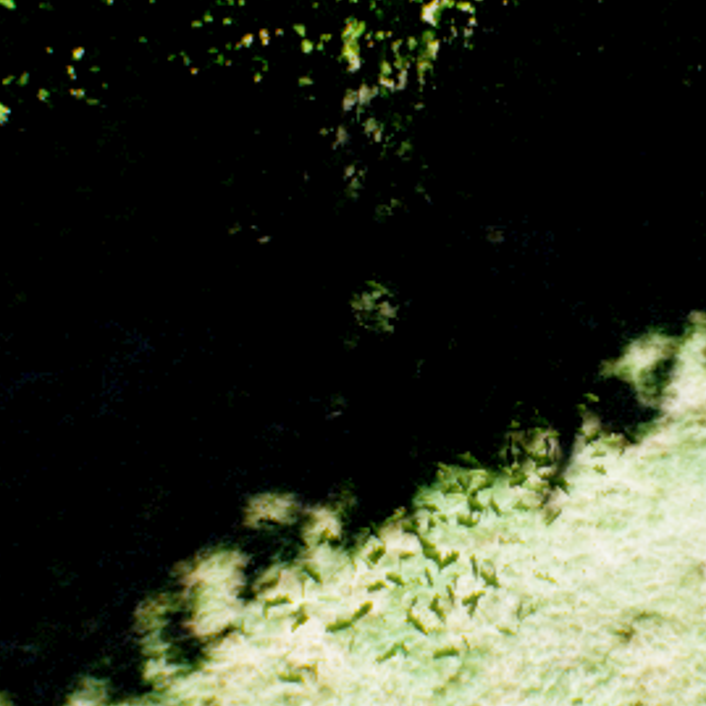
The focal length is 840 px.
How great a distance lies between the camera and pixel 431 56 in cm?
633

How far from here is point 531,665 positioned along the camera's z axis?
10.9 ft

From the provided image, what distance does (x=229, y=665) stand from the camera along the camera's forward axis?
347 centimetres

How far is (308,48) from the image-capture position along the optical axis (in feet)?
21.6

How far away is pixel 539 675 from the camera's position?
10.8 ft

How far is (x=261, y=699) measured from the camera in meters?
3.35

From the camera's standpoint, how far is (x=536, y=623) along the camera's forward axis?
343 centimetres

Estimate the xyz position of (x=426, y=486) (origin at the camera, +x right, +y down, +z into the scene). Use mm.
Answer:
(374, 620, 4005)

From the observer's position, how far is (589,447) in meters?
4.09

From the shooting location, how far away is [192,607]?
3642mm
